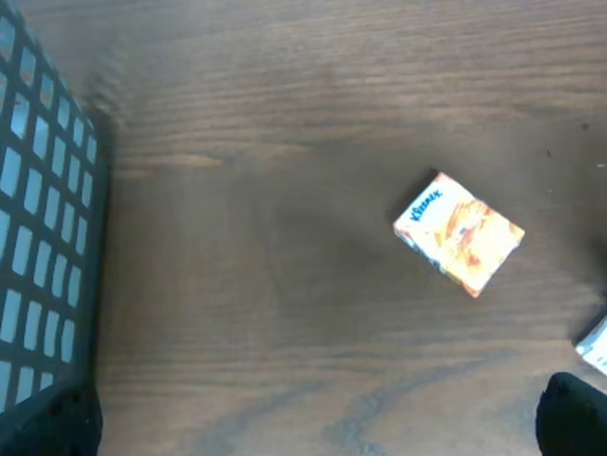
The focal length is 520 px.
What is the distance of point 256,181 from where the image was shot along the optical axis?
16.86 inches

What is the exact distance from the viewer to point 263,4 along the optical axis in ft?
1.64

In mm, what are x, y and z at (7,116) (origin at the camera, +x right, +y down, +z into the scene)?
(-161, -61, 287)

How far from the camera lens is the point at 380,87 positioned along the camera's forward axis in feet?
1.46

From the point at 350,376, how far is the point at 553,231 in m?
0.18

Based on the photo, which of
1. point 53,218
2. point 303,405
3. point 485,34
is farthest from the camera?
point 485,34

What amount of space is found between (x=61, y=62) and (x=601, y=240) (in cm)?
50.2

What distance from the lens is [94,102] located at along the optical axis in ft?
1.59

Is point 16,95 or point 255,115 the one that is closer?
point 16,95

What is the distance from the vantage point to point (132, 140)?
0.46 m

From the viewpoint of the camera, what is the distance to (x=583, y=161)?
392 mm

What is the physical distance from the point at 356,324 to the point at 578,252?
0.17m

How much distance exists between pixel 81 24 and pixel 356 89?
29.4 centimetres

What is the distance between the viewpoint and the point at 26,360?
0.969 feet

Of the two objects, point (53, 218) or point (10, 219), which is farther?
point (53, 218)

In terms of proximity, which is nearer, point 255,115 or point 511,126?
point 511,126

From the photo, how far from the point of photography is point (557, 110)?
0.41m

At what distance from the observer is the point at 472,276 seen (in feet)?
1.15

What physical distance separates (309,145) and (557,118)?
0.20 meters

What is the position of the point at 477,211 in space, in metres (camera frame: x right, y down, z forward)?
(0.120, -0.011, 0.358)

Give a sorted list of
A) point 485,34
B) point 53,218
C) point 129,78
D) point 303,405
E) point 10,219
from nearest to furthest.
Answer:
1. point 10,219
2. point 53,218
3. point 303,405
4. point 485,34
5. point 129,78

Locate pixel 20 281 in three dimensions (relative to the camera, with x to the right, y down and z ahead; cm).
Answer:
(-15.6, 2.9, 29.2)

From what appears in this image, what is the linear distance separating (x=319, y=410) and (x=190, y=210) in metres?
0.19
